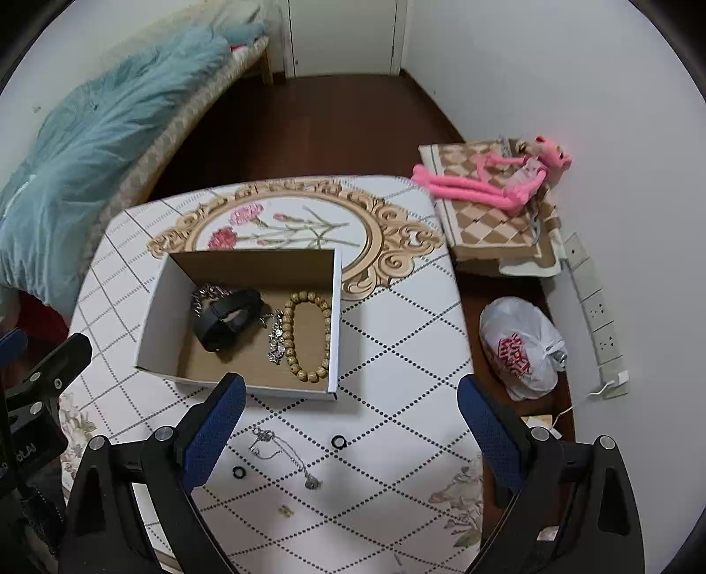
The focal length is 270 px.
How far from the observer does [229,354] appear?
25.4cm

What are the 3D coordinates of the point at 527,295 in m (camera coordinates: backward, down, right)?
(-0.778, -0.015, 0.593)

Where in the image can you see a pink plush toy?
(490,181)

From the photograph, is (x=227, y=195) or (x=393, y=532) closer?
(x=393, y=532)

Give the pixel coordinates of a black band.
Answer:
(227, 318)

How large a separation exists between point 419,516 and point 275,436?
15.7cm

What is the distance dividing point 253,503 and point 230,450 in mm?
57

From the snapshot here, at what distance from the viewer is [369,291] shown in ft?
0.952

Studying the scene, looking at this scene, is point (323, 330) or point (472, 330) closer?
point (323, 330)

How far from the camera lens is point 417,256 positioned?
1.017 ft

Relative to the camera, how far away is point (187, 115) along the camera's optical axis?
1.882 ft

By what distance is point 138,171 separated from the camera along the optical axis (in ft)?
1.403

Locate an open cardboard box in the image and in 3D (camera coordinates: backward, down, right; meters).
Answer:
(337, 318), at (-0.199, 0.013, -0.010)

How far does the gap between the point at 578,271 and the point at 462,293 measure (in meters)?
0.372

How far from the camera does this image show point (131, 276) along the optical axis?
295mm

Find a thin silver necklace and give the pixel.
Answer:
(285, 447)

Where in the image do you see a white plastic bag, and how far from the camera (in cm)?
[521, 348], 52.1 cm

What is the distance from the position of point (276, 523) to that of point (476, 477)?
196 mm

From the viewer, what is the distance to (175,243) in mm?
318

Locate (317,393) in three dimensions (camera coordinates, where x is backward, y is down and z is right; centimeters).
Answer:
(-18.5, 6.6, -2.4)

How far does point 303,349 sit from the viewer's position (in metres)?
0.260

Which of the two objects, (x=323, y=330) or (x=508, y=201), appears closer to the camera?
(x=323, y=330)

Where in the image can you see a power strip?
[595,309]
